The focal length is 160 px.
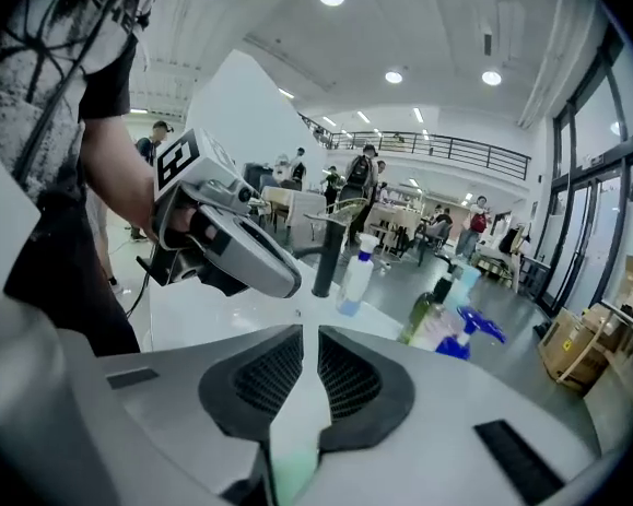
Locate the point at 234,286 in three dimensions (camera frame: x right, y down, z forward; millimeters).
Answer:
(-82, 35, 155)

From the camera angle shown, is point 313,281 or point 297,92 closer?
point 313,281

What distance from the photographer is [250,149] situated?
3.078 m

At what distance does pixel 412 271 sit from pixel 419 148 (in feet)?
17.361

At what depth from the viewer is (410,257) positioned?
269.2 centimetres

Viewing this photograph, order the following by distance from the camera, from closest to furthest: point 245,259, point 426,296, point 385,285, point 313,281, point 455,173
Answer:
point 245,259 < point 426,296 < point 313,281 < point 385,285 < point 455,173

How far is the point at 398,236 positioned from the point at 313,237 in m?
1.390

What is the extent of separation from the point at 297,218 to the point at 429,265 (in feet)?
7.665

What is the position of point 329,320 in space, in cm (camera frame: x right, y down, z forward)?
(2.8, 13.9, 32.9)

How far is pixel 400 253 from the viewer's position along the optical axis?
267.9cm

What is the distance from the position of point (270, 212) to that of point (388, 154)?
5.256 meters

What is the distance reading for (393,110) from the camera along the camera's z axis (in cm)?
523.0

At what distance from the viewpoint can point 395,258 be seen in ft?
7.968

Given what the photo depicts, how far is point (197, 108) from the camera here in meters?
1.723

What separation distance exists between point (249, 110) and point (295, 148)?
1.796m

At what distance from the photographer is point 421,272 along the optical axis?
214.6cm

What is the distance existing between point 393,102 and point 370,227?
6137 millimetres

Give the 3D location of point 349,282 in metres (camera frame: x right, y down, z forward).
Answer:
(0.061, 0.055, 0.306)

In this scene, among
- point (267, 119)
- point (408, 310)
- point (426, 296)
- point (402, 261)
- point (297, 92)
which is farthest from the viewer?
point (297, 92)

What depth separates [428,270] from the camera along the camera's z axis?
2.294 m

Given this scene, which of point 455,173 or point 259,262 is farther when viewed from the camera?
point 455,173

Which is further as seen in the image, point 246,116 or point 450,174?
point 450,174

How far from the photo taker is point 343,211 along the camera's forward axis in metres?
1.476
